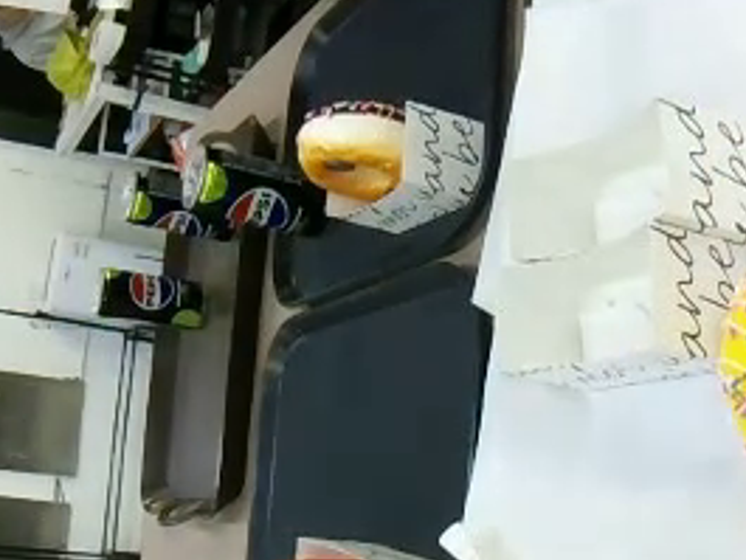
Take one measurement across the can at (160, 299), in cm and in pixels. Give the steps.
Physical size: about 9.1 cm
Edges: (104, 292), (201, 305)
Apparent size = sqrt((201 - 104)^2 + (305 - 292)^2) = 98 px
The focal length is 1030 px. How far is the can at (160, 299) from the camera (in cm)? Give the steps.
Depth = focal length * physical size / apparent size = 1030 * 9.1 / 98 = 95.6 cm
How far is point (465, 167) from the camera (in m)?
0.583
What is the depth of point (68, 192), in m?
3.712
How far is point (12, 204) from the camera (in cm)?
362.7
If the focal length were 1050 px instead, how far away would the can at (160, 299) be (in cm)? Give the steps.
Depth = focal length * physical size / apparent size = 1050 * 9.1 / 98 = 97.5 cm
